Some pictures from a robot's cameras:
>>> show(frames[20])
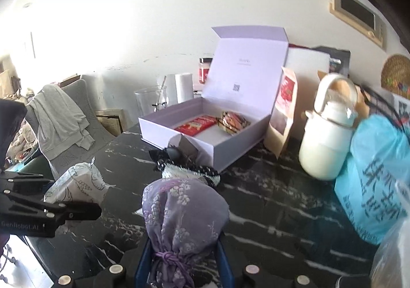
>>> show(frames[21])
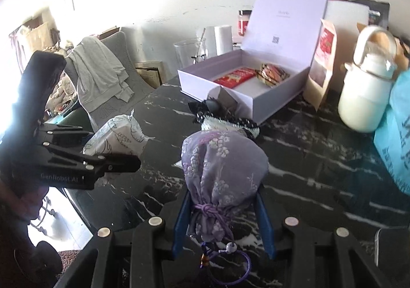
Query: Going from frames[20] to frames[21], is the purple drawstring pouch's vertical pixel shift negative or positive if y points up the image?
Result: Positive
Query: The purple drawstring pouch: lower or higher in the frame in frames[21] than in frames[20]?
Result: Higher
